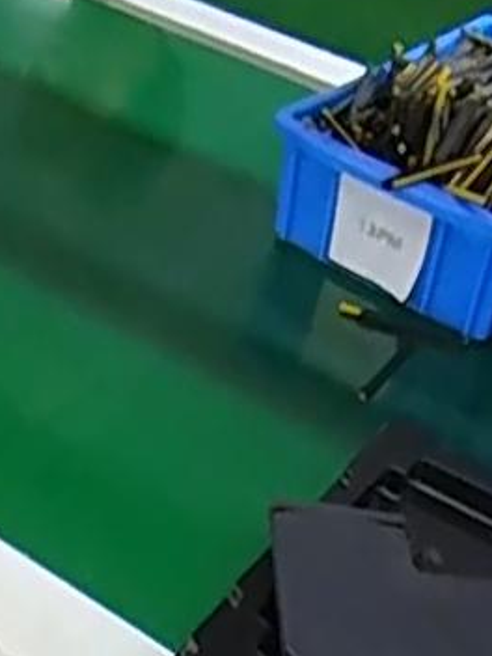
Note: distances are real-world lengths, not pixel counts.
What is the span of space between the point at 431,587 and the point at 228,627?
0.072 m

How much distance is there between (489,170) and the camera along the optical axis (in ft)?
1.809

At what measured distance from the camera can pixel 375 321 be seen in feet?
1.830

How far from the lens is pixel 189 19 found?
0.851 metres

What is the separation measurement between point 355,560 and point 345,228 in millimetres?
222

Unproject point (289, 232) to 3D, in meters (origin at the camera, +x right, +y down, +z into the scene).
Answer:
(0.022, -0.047, 0.605)

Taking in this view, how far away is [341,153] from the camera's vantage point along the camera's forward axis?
0.567m

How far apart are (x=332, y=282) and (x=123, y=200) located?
45.59 inches

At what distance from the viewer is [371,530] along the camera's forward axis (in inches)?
16.11

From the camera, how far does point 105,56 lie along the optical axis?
4.542 feet

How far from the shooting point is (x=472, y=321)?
0.553 metres

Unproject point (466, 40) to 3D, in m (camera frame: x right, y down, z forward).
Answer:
(0.120, -0.155, 0.670)

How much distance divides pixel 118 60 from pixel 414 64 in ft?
2.680

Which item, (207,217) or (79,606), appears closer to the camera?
(79,606)

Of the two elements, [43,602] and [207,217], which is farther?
[207,217]

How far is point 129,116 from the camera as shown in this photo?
145.5cm

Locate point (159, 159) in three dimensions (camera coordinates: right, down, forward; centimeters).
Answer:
(-11.4, -22.0, 159.7)

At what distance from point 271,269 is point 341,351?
0.062 meters

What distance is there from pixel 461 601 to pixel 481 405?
0.606ft

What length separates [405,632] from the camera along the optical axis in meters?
0.375
